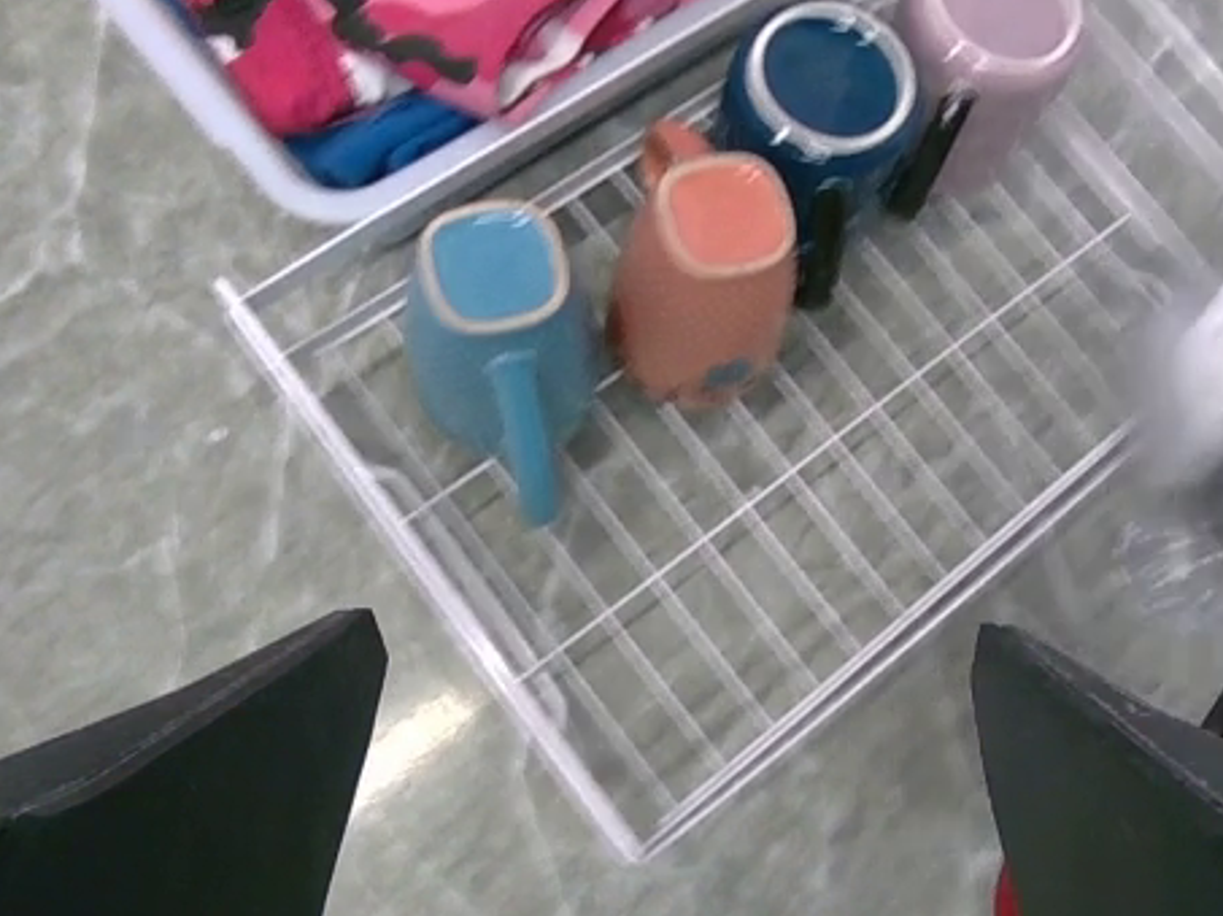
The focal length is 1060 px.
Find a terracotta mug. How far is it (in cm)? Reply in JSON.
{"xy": [705, 274], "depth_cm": 39.0}
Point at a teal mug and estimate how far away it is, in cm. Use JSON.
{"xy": [500, 336], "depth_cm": 37.3}
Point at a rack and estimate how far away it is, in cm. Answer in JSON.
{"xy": [749, 557], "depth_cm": 51.9}
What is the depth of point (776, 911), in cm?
48.0
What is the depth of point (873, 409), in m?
0.543
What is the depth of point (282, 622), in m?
0.480
